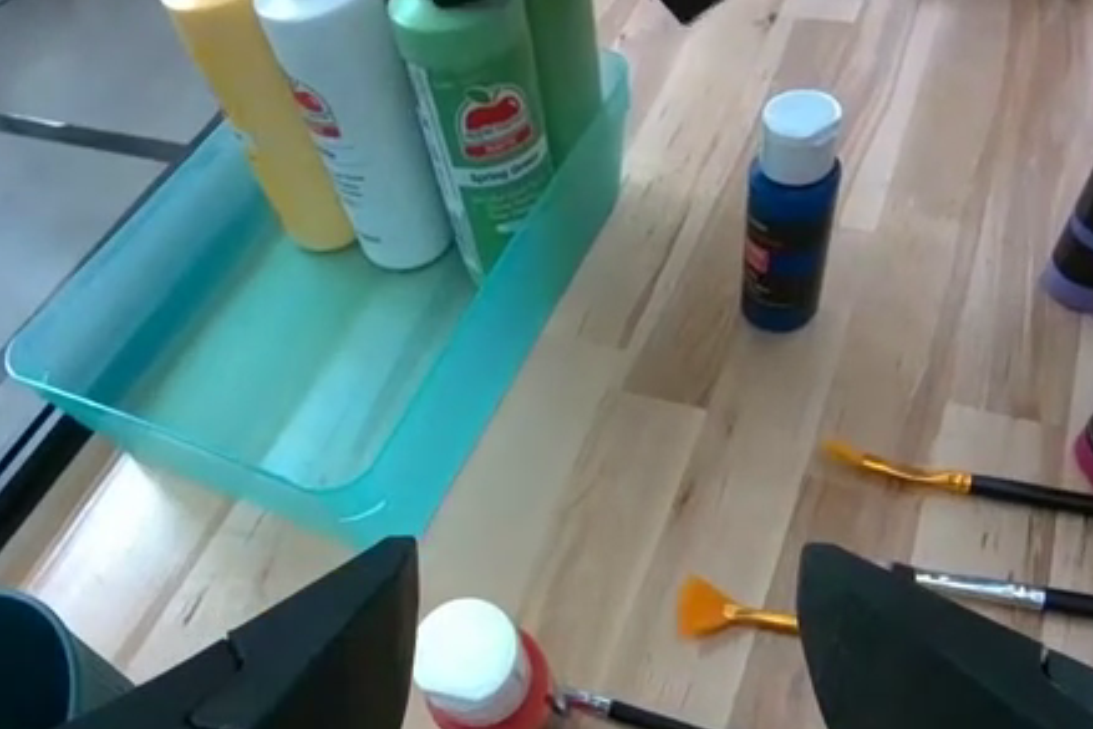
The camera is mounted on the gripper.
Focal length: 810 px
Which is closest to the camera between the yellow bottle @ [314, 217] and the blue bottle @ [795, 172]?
The blue bottle is closer to the camera.
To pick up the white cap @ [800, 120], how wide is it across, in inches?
I'd say 1 inch.
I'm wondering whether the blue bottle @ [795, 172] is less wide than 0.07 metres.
yes
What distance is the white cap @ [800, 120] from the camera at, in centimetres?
Somewhere near 28 centimetres.
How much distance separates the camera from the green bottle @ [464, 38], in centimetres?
The camera is 28 centimetres from the green bottle @ [464, 38].
